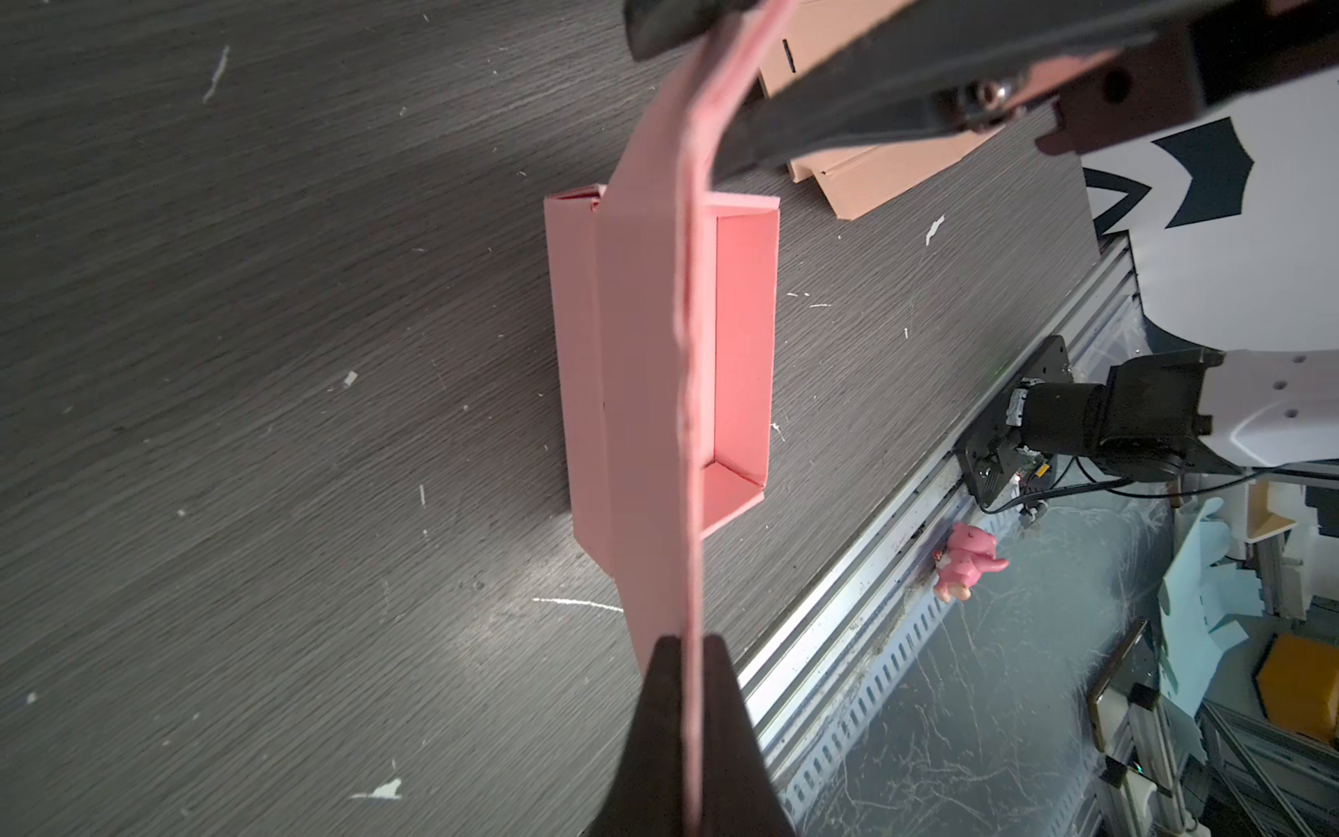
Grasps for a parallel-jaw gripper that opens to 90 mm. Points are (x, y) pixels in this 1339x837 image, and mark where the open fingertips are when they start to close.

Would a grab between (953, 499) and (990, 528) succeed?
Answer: No

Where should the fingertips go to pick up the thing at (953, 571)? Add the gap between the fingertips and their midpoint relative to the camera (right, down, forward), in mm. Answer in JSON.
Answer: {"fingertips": [[936, 605], [976, 517]], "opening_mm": 82, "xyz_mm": [228, 127, 395]}

